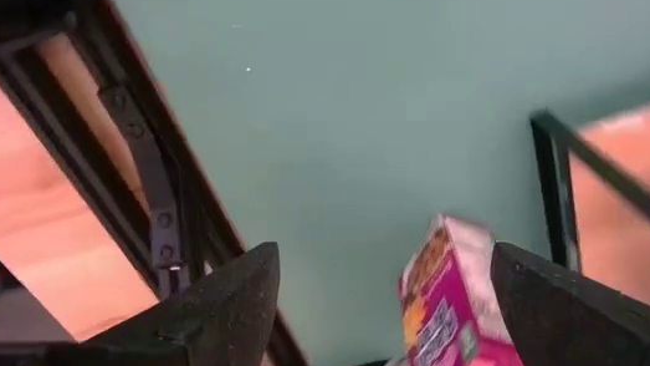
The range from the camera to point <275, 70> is 9.8 in.
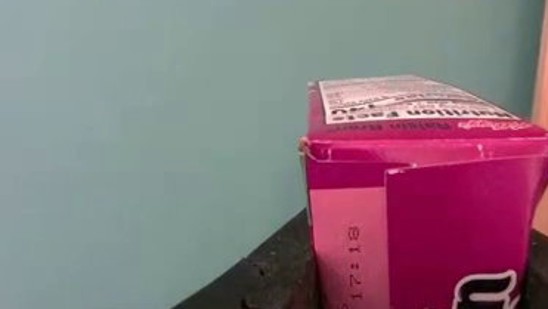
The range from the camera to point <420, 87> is 4.0 in.
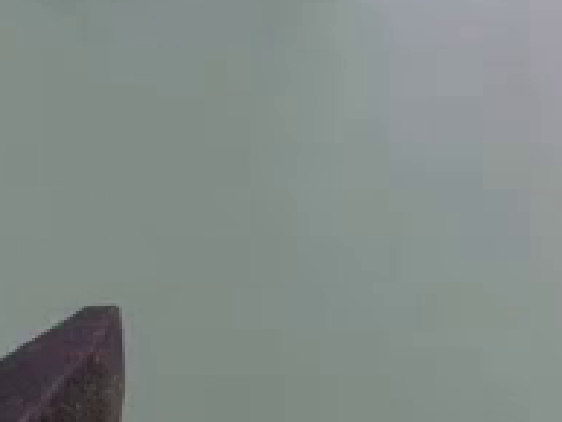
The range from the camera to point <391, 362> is 10.9 in.
